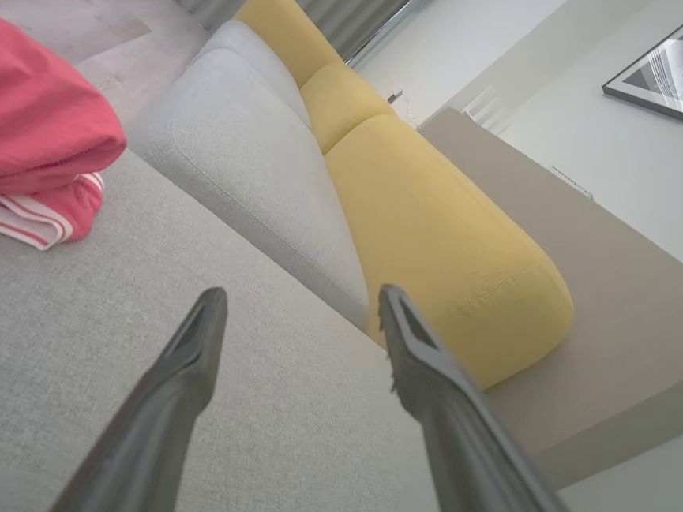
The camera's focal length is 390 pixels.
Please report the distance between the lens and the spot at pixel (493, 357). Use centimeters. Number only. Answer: 86.5
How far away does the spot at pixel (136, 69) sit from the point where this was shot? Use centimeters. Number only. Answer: 149.0
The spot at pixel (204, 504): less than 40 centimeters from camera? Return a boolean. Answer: True
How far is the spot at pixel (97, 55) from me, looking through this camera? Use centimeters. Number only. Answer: 129.0
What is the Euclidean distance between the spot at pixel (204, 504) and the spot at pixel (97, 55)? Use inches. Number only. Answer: 62.9
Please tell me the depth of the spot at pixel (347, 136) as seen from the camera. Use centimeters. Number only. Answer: 166.2
